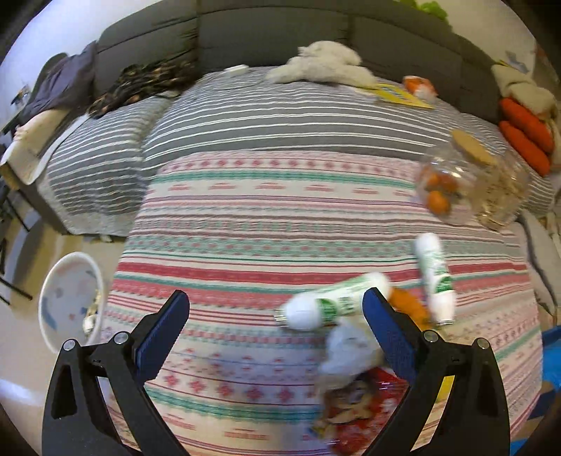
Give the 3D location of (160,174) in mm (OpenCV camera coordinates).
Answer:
(-206, -104, 337)

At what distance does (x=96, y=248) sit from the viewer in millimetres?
617

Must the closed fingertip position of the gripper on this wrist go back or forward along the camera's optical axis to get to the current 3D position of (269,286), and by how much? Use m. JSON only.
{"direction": "forward", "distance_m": 0.101}

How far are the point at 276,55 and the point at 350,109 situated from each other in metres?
0.474

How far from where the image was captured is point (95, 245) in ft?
2.052

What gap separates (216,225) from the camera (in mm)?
276

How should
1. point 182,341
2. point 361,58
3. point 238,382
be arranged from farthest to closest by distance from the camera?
point 361,58
point 182,341
point 238,382

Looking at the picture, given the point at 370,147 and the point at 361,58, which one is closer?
the point at 370,147

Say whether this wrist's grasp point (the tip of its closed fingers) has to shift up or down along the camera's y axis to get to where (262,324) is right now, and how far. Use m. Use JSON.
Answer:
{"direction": "down", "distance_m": 0.057}

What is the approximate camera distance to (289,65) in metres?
0.458

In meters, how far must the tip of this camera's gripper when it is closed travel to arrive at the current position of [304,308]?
0.067

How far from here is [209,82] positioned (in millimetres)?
522

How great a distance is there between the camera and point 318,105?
36.0 centimetres

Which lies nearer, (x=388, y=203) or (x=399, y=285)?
(x=399, y=285)

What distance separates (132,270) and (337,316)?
25.3 cm

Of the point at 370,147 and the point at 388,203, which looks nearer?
the point at 388,203

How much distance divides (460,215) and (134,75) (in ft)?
3.200

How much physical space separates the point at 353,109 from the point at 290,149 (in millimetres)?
156

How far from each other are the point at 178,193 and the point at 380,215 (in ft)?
0.993

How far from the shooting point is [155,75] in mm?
492

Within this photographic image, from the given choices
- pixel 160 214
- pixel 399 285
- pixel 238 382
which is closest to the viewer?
pixel 238 382

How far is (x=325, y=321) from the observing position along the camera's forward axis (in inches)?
7.16

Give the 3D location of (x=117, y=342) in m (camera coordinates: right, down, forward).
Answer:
(-0.061, 0.042, 0.059)

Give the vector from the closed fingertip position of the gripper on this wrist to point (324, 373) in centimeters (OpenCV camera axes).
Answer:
(3.6, 7.0, 0.8)

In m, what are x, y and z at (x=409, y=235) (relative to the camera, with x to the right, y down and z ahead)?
(0.187, 0.005, 0.263)

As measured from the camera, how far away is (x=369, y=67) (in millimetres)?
594

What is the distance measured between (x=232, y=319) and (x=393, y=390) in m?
0.173
